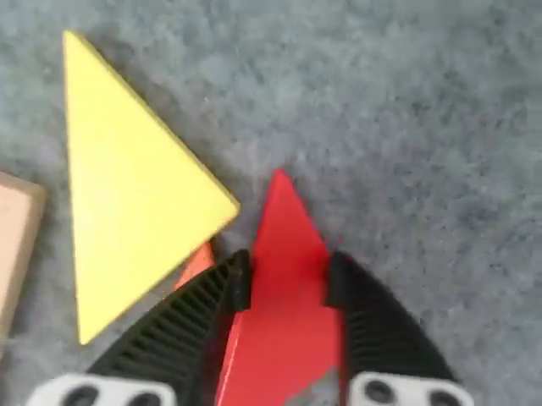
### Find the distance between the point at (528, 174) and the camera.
~133mm.

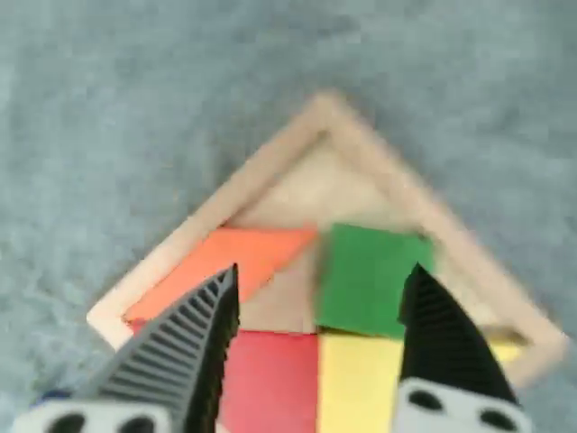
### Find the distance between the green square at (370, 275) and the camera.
~122mm.

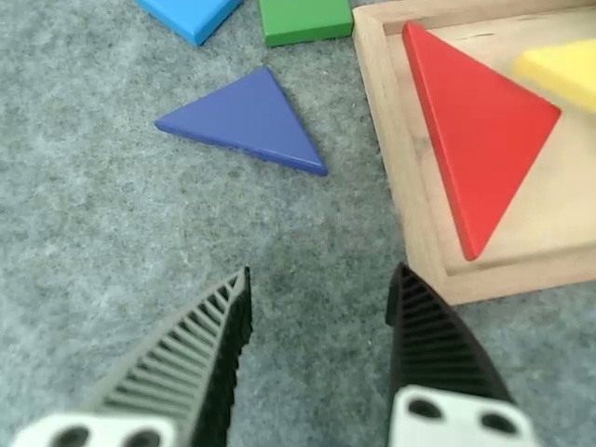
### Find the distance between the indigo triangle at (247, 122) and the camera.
~128mm.

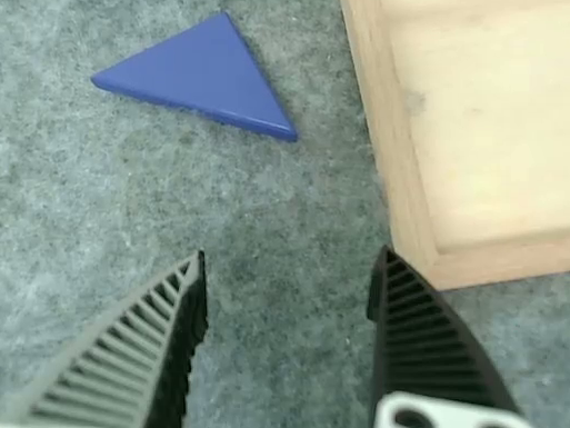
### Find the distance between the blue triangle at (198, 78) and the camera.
~125mm.

